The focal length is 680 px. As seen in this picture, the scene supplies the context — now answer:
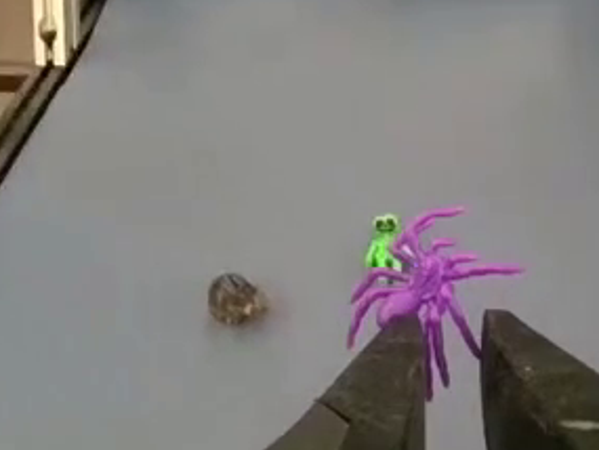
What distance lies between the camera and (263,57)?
1.340 feet

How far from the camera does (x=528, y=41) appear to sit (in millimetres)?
386

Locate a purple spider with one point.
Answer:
[429, 291]

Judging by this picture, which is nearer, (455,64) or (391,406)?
(391,406)

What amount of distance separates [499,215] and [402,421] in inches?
9.79

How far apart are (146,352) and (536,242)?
0.171 m

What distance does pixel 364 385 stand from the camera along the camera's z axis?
7.8 centimetres

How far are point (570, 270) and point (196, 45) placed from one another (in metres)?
0.263

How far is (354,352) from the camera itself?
0.270 m

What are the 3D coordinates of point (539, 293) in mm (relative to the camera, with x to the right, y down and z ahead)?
(99, 28, 273)

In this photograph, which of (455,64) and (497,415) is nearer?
(497,415)

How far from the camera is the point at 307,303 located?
11.33 inches

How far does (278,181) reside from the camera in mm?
338

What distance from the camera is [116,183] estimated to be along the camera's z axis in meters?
0.354

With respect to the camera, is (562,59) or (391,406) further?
(562,59)

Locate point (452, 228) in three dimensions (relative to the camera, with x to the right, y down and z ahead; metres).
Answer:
(0.070, 0.001, 0.303)

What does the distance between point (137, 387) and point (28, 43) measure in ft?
0.881

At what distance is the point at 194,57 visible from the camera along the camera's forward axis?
0.418m
